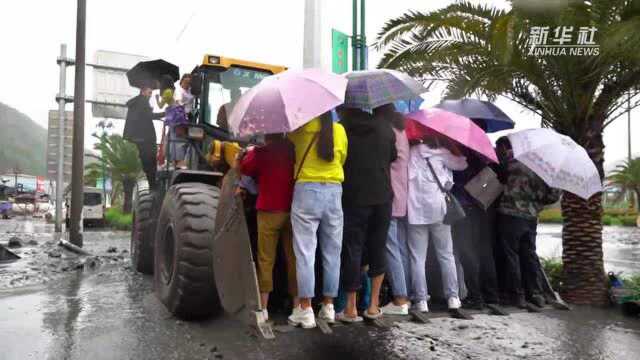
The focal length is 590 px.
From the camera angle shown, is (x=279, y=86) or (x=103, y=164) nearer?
(x=279, y=86)

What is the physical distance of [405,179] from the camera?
5289mm

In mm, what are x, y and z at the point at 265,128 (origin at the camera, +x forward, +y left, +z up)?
(4426, 412, 389)

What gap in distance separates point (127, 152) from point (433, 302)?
3295cm

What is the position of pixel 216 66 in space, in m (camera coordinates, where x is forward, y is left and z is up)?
(7.03, 1.24, 1.36)

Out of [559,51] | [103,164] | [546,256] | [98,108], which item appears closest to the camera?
[559,51]

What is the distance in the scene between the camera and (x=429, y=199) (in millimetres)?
5270

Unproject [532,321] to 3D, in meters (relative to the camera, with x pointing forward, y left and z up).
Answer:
(7.17, -2.60, -1.73)

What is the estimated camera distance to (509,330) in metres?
6.55

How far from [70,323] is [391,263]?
344cm

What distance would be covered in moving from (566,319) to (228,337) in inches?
173

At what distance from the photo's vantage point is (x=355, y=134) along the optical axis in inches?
192

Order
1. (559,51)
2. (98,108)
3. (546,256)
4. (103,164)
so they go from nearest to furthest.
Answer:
(559,51)
(546,256)
(98,108)
(103,164)

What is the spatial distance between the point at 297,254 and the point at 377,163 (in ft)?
3.24

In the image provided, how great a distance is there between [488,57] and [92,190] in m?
28.0

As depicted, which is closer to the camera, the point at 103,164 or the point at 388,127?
the point at 388,127

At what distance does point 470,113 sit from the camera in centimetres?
616

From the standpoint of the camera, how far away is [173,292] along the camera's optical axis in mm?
5711

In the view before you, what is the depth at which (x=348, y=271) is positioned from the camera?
4.86 metres

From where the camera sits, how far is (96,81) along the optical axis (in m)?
20.7

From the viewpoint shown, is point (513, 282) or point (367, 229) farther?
point (513, 282)

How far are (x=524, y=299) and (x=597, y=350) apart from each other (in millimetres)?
885

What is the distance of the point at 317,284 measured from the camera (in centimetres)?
517
